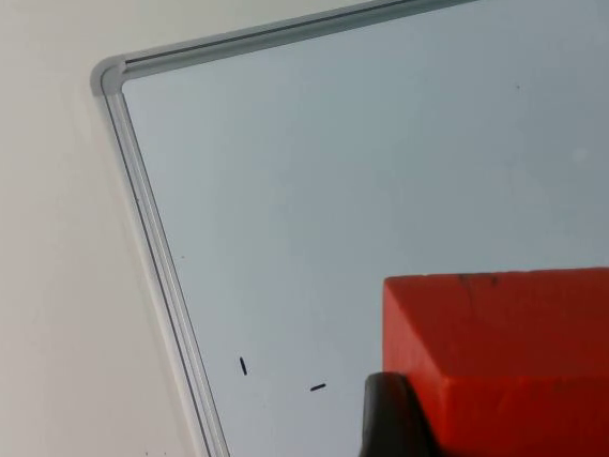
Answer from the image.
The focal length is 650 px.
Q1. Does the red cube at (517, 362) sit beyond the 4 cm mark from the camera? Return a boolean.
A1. true

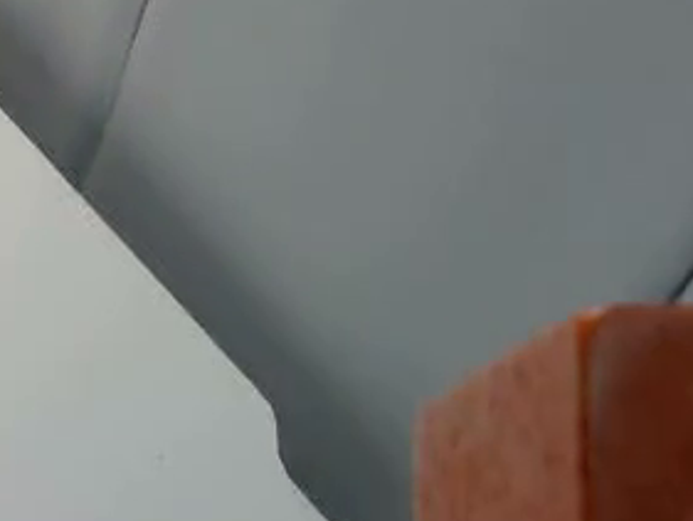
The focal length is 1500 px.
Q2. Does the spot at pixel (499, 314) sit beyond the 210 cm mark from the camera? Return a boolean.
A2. false

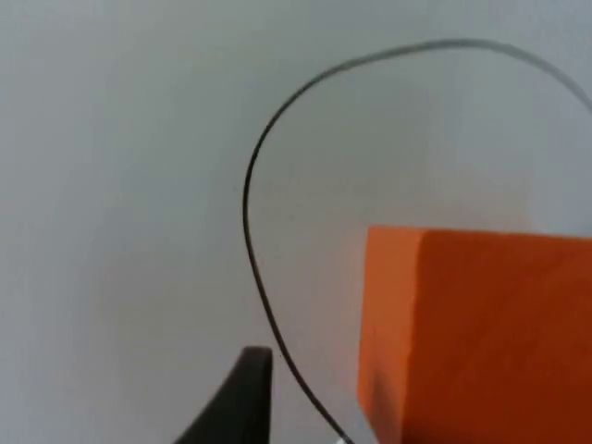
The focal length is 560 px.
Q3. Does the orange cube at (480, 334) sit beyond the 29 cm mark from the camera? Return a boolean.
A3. false

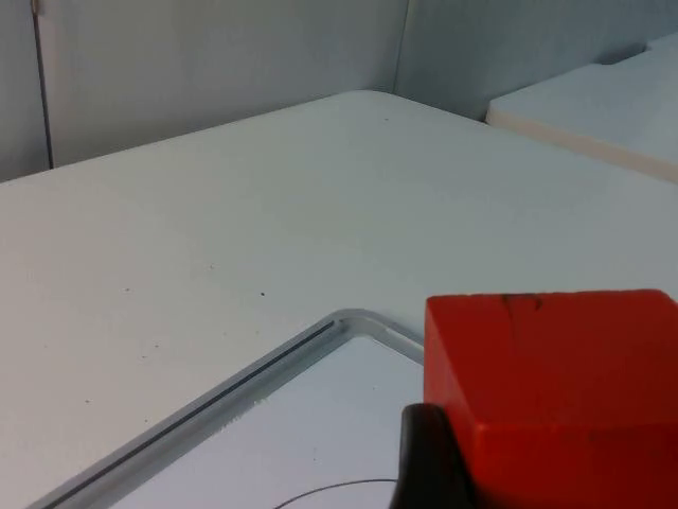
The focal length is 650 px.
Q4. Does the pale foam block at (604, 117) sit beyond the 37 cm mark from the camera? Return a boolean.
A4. true

